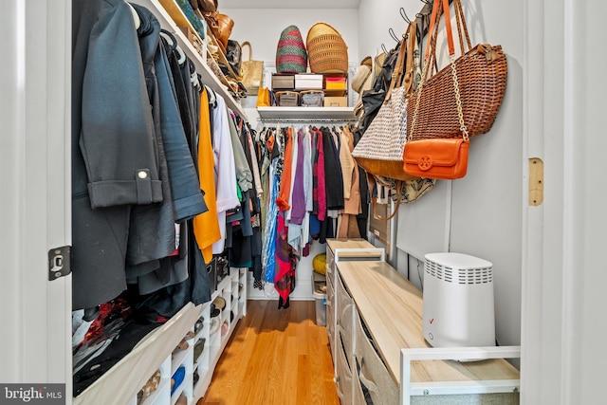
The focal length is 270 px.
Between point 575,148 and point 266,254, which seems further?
point 266,254

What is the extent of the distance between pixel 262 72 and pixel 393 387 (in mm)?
2690

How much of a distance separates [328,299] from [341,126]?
1592mm

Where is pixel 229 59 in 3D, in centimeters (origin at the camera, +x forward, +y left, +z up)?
(216, 59, 116)

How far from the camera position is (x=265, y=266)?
7.64ft

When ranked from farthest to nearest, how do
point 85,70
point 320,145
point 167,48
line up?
point 320,145 → point 167,48 → point 85,70

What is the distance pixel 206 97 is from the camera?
3.65 feet

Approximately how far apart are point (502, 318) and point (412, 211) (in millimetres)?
613

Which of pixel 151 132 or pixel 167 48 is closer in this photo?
pixel 151 132

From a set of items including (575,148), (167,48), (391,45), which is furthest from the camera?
(391,45)

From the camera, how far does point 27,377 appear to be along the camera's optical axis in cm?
43

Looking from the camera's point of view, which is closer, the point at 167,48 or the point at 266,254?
the point at 167,48

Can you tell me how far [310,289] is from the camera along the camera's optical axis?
108 inches

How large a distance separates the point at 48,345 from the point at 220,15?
217 centimetres

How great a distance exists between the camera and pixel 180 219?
714 millimetres

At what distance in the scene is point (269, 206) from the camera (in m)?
2.31

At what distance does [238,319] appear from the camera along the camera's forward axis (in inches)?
90.0

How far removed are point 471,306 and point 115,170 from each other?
841 millimetres

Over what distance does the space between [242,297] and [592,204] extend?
238 centimetres

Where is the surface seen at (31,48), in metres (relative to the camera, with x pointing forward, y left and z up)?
(0.43, 0.44, 0.25)

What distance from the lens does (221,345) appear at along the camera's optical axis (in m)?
1.78

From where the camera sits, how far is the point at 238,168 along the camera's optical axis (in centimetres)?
141

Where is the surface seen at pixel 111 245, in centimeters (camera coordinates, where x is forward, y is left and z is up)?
(58, 42, -9)
